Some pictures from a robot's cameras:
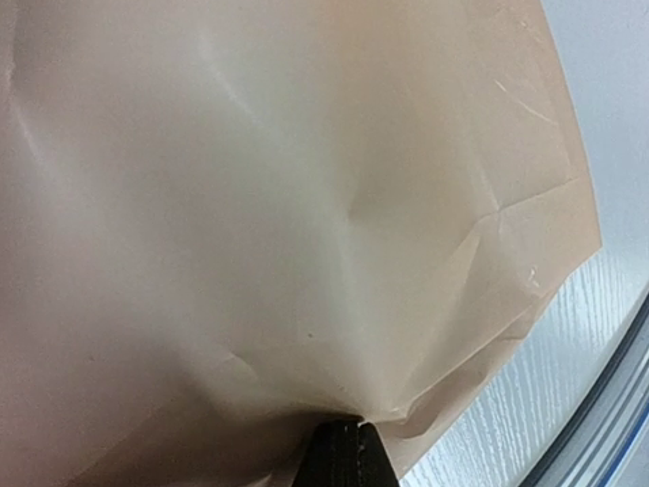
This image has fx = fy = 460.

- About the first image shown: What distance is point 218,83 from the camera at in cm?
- ~6.9 centimetres
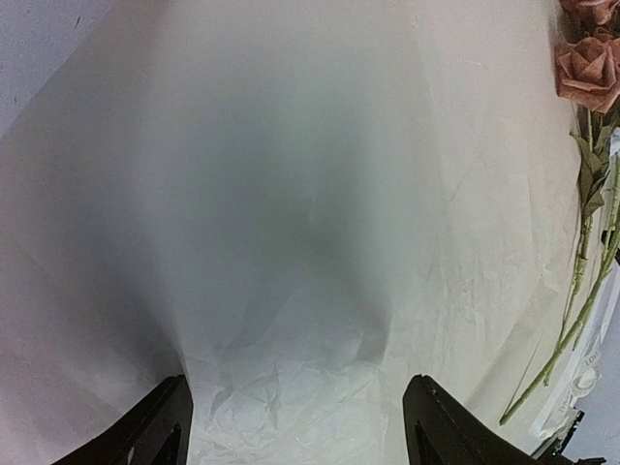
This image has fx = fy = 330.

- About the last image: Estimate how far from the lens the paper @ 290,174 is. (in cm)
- ~9.5 centimetres
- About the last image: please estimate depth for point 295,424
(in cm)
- ~11.6 centimetres
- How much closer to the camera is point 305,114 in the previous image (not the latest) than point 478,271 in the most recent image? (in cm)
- 7.0 centimetres
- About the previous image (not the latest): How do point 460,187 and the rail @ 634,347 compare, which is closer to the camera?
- point 460,187
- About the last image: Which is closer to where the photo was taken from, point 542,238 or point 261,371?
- point 261,371
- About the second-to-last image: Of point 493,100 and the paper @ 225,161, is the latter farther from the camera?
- no
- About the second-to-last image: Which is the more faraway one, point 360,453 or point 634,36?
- point 634,36
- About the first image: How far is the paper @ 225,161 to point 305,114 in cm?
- ~1.7 centimetres
